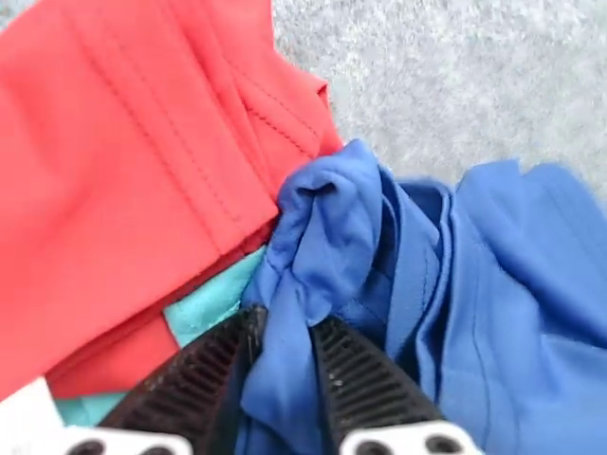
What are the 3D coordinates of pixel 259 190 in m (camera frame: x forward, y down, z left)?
(0.137, -0.010, 0.011)

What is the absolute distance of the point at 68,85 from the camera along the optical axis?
0.125 metres

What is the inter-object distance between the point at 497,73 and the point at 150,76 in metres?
0.157

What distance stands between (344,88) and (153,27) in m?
0.084

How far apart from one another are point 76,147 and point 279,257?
6.7 centimetres

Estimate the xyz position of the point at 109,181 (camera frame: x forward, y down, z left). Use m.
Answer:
(0.129, -0.012, 0.055)

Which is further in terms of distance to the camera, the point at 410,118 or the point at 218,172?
the point at 410,118

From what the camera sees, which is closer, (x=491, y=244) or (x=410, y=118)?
(x=491, y=244)

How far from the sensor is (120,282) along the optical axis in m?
0.127

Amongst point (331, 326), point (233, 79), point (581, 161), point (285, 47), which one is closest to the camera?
point (331, 326)

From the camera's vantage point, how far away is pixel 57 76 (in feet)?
0.408

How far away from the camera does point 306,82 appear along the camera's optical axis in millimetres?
157

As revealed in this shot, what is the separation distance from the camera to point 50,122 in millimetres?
125

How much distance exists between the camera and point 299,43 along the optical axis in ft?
0.577

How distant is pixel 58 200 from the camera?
12.4 cm

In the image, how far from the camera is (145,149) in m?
0.130

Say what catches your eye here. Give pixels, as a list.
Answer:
- blue shirt (493, 285)

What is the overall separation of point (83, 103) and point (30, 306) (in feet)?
0.197
